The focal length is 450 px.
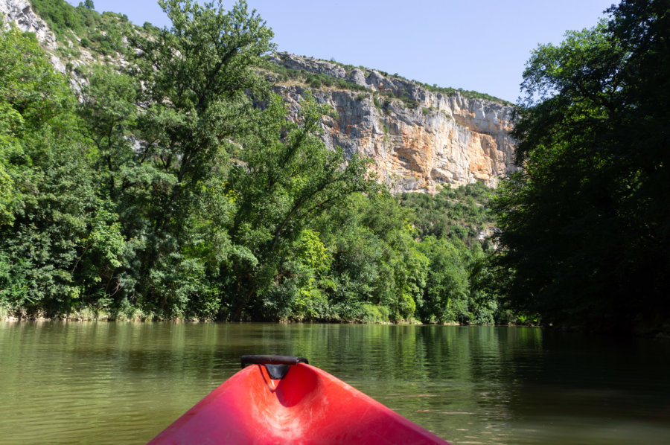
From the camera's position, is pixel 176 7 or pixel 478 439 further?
pixel 176 7

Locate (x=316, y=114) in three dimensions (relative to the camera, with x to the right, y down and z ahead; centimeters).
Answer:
(-98, -584, 2425)

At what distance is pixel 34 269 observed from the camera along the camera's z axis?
16.9 m

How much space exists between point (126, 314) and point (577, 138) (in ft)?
66.9

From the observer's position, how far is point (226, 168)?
23.0 m

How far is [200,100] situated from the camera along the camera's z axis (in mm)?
21672

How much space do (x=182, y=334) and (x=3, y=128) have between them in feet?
36.8

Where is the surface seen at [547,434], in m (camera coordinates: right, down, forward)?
(1.48, 1.47, 3.12)

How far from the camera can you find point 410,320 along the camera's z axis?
44.7 metres

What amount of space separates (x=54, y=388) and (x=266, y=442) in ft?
10.3

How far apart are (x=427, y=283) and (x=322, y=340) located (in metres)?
42.1

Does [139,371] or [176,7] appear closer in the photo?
[139,371]

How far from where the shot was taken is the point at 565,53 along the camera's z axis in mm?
20422

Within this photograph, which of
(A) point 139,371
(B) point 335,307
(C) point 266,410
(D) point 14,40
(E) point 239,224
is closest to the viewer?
(C) point 266,410

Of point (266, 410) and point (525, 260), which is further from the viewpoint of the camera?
point (525, 260)

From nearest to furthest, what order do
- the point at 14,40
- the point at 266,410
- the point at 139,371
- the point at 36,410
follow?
the point at 266,410
the point at 36,410
the point at 139,371
the point at 14,40

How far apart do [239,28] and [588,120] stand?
15.5m

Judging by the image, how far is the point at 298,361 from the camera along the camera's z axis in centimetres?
319

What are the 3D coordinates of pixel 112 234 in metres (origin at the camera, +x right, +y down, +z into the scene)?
(-9.35, 0.52, 18.88)

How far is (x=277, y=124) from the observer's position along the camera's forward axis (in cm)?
2689

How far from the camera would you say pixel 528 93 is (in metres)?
19.5

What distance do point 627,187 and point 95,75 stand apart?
21900 mm

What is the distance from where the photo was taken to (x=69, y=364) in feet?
20.2
